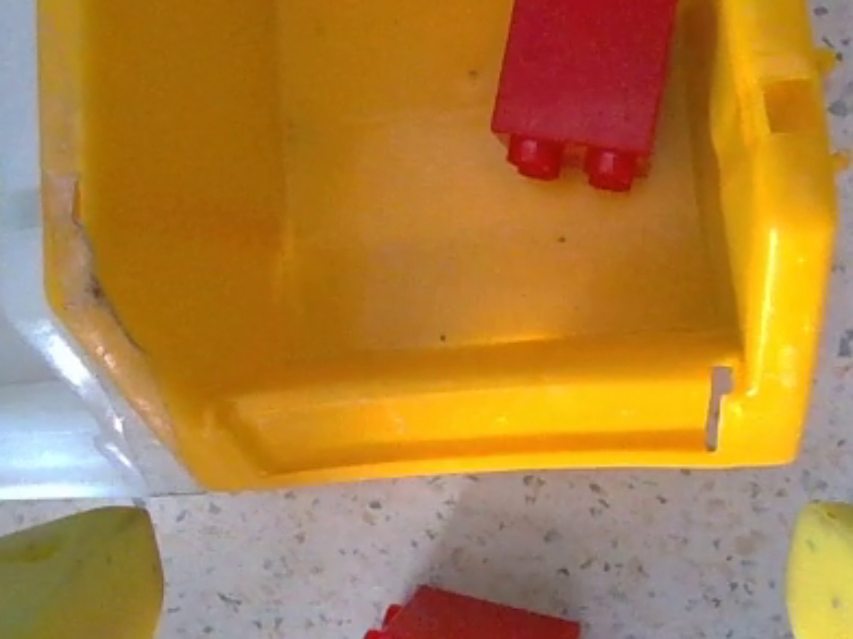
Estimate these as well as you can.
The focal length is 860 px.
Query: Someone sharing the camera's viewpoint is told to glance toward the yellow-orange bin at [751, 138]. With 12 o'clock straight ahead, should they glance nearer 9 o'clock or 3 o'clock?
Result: 3 o'clock
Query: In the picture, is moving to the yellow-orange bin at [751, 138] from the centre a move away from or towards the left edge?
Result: away from
